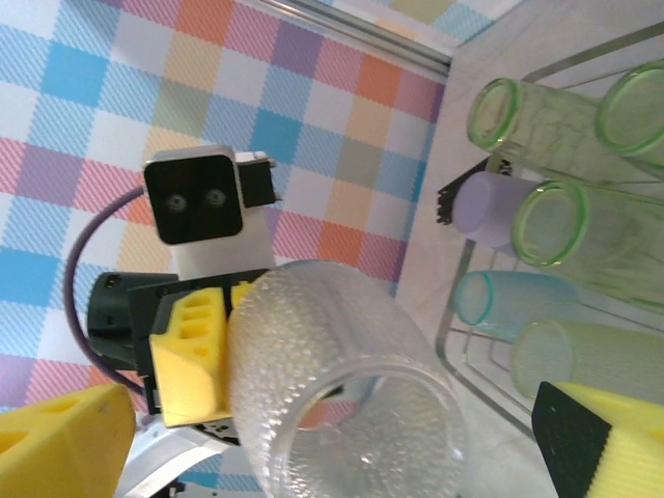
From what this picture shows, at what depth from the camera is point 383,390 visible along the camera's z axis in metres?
0.107

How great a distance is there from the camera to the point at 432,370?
10.1 centimetres

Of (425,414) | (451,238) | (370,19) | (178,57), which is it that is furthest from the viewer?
(370,19)

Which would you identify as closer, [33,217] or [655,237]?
[655,237]

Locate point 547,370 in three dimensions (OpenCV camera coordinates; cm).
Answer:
(14.6, 8.0, 26.9)

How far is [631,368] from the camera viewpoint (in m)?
0.251

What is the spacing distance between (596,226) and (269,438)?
237 millimetres

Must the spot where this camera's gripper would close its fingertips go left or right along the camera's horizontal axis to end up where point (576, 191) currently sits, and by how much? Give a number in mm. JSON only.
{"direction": "right", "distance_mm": 153}

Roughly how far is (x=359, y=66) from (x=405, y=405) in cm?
81.9

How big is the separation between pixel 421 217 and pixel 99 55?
63.2 centimetres

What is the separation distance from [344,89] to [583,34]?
0.425 metres

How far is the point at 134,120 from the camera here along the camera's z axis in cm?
70.5

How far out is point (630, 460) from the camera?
65 millimetres

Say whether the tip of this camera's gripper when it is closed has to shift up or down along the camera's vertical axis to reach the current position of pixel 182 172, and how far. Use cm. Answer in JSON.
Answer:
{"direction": "up", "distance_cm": 7.0}

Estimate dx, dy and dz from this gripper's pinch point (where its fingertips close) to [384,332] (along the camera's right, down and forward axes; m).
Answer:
(0.013, -0.014, 0.013)

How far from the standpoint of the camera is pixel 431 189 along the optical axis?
763 mm

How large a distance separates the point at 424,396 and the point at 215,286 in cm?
12.0

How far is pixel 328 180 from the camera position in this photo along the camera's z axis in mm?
809

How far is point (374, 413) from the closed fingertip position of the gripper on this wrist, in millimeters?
25

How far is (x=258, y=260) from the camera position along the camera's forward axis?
0.698ft

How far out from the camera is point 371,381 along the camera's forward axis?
0.100 meters

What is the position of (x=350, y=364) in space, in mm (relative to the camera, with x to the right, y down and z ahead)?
(5, 26, 91)

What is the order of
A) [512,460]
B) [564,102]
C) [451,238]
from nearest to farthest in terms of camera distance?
[564,102] < [512,460] < [451,238]

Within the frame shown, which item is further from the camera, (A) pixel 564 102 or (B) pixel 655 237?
(A) pixel 564 102

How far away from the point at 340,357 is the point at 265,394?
0.023m

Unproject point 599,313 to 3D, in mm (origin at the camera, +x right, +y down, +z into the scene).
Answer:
(263, 61, 391)
